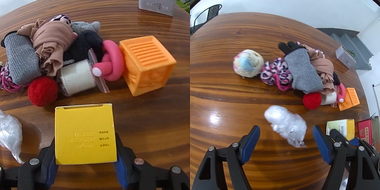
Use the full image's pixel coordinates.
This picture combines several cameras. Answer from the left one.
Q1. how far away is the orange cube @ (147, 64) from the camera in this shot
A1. 12.4 centimetres

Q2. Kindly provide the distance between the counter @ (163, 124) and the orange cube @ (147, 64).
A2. 7.7 centimetres

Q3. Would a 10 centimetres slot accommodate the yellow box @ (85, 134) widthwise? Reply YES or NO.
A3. YES

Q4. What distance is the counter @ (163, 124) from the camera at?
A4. 14.2 centimetres

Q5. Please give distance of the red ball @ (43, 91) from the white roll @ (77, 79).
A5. 4.4 centimetres

